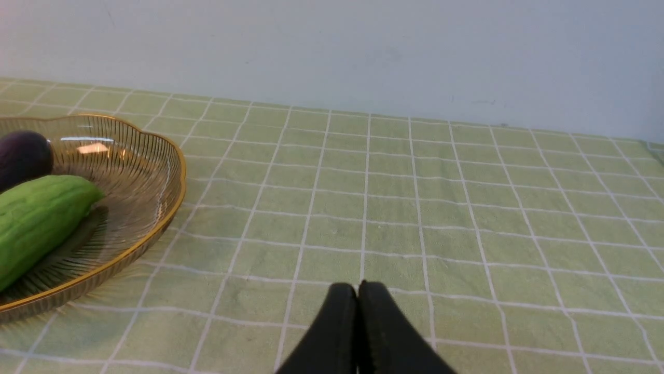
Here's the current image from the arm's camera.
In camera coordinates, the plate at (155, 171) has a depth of 40.6 centimeters.
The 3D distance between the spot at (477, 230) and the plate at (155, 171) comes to 28.3 centimeters.
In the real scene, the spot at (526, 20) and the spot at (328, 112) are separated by 24.4 centimeters, point to point.
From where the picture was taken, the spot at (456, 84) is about 56.1 centimeters away.
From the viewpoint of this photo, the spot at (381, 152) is 51.3 centimeters away.
